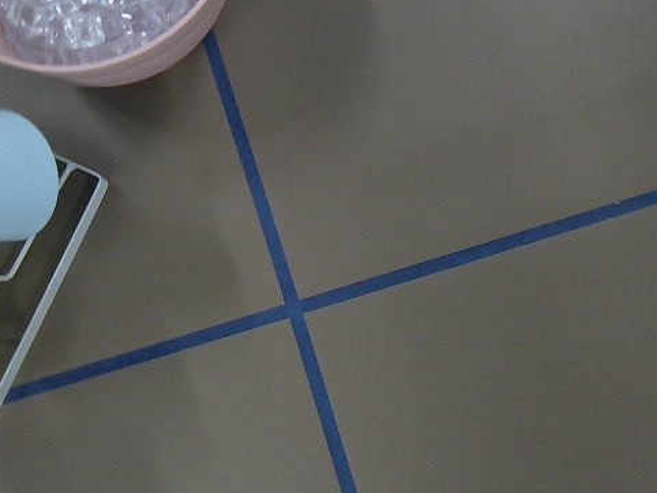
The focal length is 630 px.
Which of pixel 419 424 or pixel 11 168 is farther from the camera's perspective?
pixel 419 424

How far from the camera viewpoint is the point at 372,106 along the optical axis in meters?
0.449

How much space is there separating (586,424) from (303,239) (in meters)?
0.226

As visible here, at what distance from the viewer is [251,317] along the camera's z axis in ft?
1.407

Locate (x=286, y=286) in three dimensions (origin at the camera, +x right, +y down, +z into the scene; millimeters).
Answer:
(-28, 27, 431)

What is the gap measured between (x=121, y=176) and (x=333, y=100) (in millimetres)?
157

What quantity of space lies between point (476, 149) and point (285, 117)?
0.441 ft

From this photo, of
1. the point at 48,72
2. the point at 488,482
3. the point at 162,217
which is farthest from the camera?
the point at 162,217

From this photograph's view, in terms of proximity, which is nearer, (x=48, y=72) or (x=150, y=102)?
(x=48, y=72)

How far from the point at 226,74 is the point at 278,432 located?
0.251 metres

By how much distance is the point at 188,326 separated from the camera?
0.428 meters

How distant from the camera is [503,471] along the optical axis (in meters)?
0.413

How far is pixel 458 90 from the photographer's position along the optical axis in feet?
1.479

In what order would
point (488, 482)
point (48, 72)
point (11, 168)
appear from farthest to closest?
point (488, 482), point (48, 72), point (11, 168)

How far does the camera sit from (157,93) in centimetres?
45.1

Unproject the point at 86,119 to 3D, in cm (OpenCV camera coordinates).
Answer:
(-17.1, -9.0, 44.9)

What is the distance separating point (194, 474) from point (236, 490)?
30mm

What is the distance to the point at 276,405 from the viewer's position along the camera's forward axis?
420 mm

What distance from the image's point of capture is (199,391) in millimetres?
422

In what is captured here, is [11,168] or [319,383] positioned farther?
[319,383]

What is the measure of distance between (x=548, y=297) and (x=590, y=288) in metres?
0.029

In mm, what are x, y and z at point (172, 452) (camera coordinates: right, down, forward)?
(-104, 138, 416)

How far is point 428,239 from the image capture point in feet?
1.429
